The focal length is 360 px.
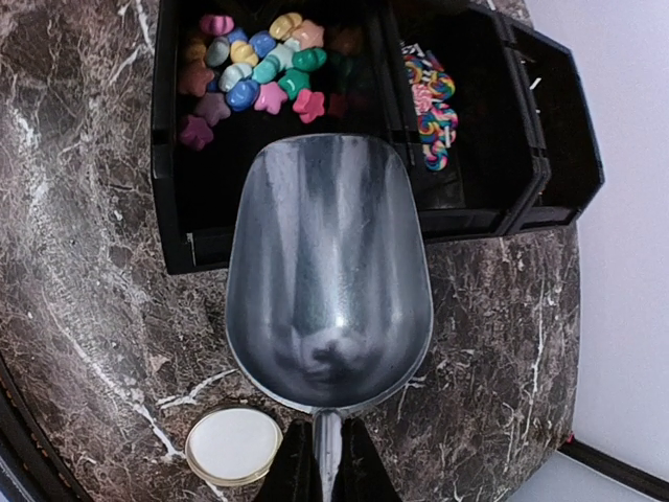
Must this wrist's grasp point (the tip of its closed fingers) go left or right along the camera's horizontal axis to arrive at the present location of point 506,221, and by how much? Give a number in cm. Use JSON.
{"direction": "right", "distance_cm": 13.6}

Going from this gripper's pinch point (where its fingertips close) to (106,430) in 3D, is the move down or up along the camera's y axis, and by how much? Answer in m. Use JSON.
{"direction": "down", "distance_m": 0.093}

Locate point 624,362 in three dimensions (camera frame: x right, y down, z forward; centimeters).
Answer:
(52.5, 19.4, 45.3)

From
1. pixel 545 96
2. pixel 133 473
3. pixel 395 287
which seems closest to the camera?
pixel 395 287

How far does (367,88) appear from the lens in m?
0.182

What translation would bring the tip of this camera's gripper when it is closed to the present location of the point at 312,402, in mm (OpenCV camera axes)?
(-4, -11, -2)

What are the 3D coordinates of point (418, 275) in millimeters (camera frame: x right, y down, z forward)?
(30, 8, 111)

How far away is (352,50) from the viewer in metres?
0.190

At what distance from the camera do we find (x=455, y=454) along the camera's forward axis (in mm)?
395

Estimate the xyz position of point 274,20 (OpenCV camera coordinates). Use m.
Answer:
(-0.033, -0.153, 0.203)

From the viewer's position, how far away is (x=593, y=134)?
261 mm

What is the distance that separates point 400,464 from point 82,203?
1.337 feet

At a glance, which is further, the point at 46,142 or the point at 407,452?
the point at 407,452

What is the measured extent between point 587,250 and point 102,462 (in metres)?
0.700

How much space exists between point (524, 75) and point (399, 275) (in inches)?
8.53

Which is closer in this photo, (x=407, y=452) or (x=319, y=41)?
(x=319, y=41)

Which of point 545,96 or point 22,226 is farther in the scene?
point 545,96

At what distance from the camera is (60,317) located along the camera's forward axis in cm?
21.1

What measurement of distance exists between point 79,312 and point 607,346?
0.742 meters

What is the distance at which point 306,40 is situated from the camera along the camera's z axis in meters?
0.214

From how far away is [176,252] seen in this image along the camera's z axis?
16.3 cm

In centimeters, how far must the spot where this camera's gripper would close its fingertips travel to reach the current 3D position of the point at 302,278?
4.9

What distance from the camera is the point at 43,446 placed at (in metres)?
0.203

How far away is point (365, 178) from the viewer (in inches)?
5.05

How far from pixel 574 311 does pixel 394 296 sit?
1.790ft

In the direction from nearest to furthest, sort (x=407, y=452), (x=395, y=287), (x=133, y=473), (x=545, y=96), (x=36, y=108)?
(x=395, y=287) < (x=36, y=108) < (x=133, y=473) < (x=545, y=96) < (x=407, y=452)

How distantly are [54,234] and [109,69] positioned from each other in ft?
0.418
